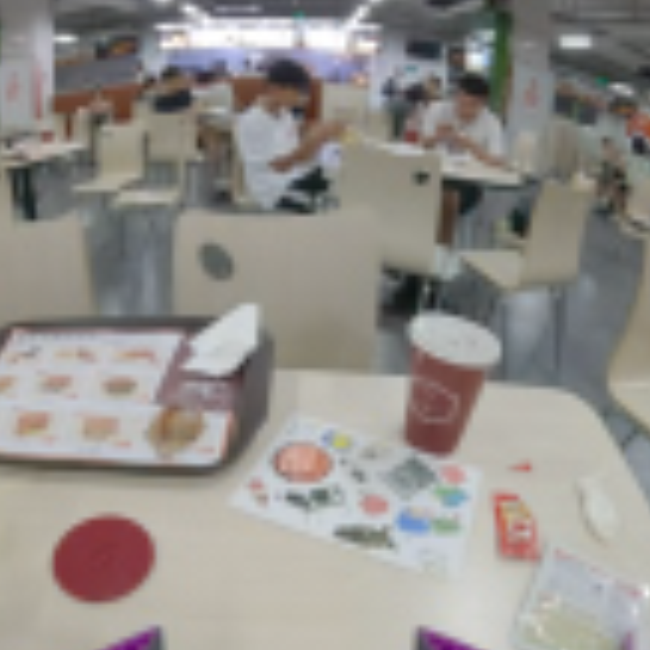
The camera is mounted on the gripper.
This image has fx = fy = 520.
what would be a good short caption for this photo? leftovers on a food court table
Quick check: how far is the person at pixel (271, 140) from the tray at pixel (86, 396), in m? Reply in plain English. From the person at pixel (271, 140) to the tray at pixel (86, 396) it is 2.228 metres.
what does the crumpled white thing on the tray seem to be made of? it looks like thin paper, like a napkin.
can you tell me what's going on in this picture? a pale table in a busy eating area holds a tray, a red cup, a printed sheet and some small packets, with people sitting at other tables behind it.
